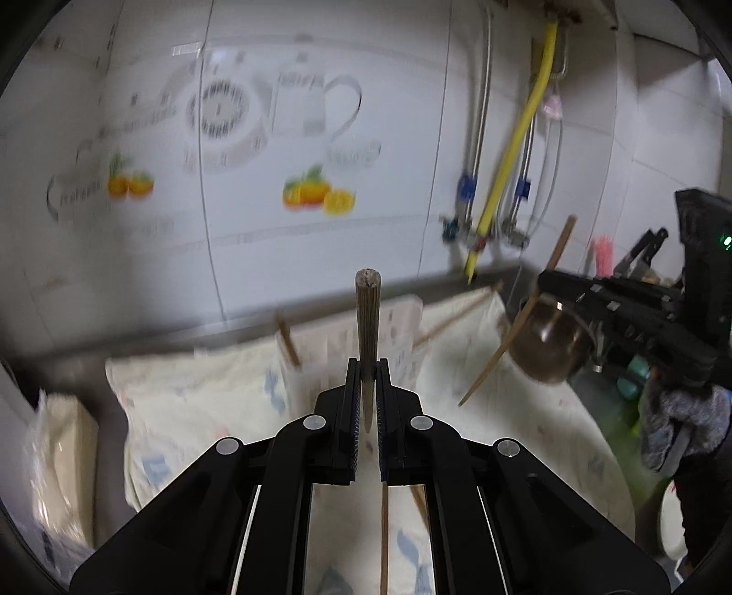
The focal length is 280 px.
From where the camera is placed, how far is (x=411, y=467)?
0.065m

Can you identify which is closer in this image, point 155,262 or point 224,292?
point 155,262

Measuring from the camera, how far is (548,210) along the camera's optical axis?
0.529 meters

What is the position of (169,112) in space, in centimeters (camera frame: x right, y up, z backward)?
(-21.8, 20.0, -19.9)

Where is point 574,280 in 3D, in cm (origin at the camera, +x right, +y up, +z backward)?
(14.6, 1.1, -16.1)

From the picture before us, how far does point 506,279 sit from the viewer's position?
609 mm

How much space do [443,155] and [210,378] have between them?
480 mm

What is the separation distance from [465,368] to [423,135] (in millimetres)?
390

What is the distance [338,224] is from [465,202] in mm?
209

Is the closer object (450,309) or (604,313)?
(604,313)

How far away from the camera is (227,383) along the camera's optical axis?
36.1 centimetres

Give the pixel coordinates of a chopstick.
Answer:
[367,339]

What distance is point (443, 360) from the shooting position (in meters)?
0.484

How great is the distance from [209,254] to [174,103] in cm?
19.5

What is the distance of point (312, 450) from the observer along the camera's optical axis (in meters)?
0.070

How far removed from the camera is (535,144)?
0.463 metres

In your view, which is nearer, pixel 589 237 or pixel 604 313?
pixel 604 313

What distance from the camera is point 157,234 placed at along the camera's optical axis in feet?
0.868
